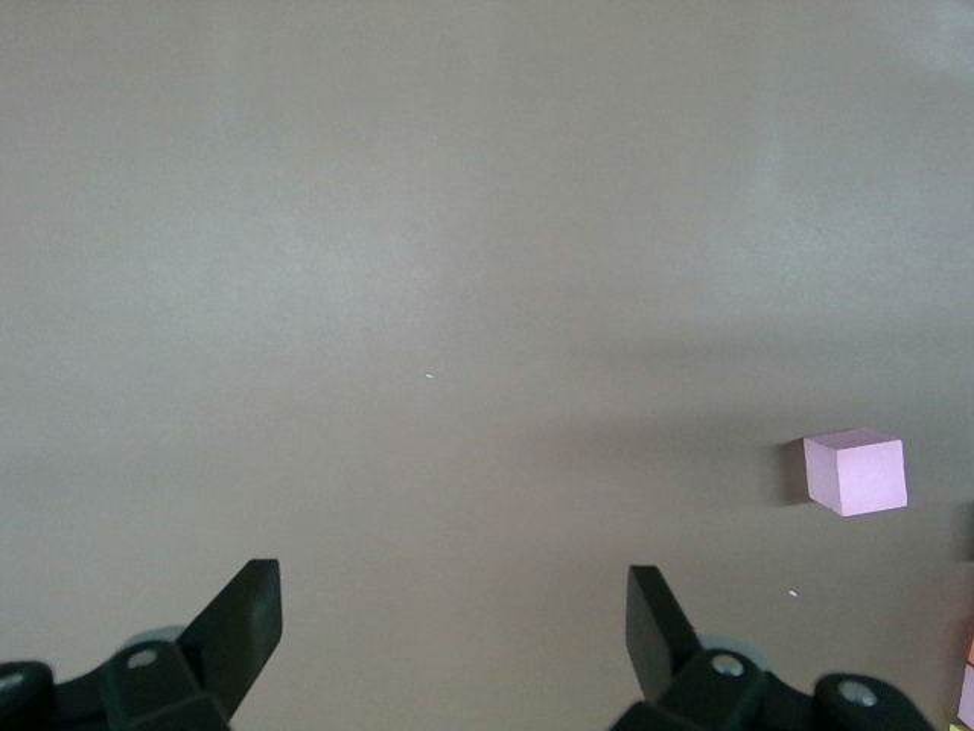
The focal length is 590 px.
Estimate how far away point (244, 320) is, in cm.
58.2
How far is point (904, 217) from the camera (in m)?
0.565
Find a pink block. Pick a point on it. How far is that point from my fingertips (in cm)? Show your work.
Where the fingertips would meet: pixel (454, 595), depth ≈ 16.4 cm
Pink block: pixel (854, 468), depth ≈ 53.2 cm
Ahead = object depth - fingertip depth = 53.2 - 16.4 = 36.8 cm
Right of the fingertips ≈ 34.0 cm
Down from the fingertips ≈ 2.5 cm
Straight-line distance = √(ahead² + right² + down²) = √(36.8² + 34.0² + 2.5²) = 50.2 cm
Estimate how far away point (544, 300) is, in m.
0.577
